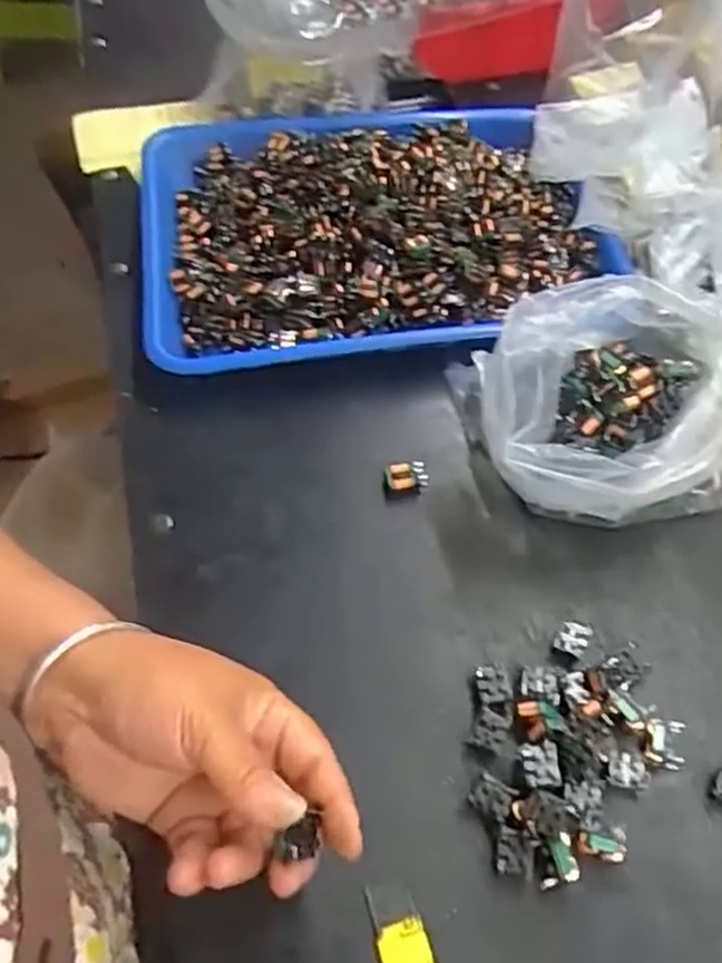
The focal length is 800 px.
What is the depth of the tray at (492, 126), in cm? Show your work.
Endpoints: (141, 324), (633, 265)
Physical size ≈ 35.7 cm
Apparent size = √((633 - 141)² + (324 - 265)²) = 496 px
Depth = focal length · physical size / apparent size = 800 · 35.7 / 496 = 57.6 cm
